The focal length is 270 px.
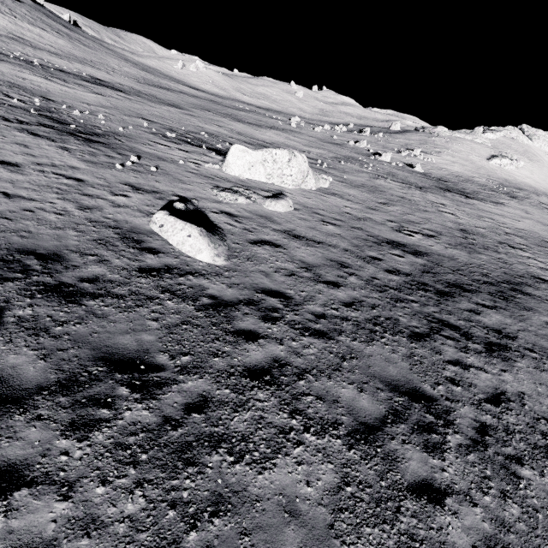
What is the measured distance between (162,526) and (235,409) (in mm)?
1714

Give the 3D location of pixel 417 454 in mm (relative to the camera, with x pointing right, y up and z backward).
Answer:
(2531, -3181, -4836)

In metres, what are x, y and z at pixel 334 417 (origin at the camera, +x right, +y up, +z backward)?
(1.10, -2.62, -5.00)

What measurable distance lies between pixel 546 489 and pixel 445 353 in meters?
3.19

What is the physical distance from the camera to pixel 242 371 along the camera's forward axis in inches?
210

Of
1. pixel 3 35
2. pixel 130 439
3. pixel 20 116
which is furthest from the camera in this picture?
pixel 3 35

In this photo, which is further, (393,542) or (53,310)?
(53,310)

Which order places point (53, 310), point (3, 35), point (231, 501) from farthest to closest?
point (3, 35)
point (53, 310)
point (231, 501)

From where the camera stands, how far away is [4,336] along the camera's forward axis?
4.65 metres

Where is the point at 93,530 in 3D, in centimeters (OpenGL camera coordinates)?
(-198, -281, -300)

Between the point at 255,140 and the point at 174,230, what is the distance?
86.0ft

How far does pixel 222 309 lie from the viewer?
674 centimetres

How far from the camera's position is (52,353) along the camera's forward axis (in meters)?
4.63

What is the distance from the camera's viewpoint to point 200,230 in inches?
345

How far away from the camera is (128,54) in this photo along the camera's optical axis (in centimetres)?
7800

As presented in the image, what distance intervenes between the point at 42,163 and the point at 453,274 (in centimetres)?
1867

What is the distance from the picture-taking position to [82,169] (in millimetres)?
11602

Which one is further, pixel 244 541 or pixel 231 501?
pixel 231 501

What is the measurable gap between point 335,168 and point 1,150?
89.3 feet

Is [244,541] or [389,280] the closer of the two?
[244,541]

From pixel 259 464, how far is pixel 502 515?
399cm

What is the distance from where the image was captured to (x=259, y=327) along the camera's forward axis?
6.53 metres

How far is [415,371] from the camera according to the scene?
668 centimetres
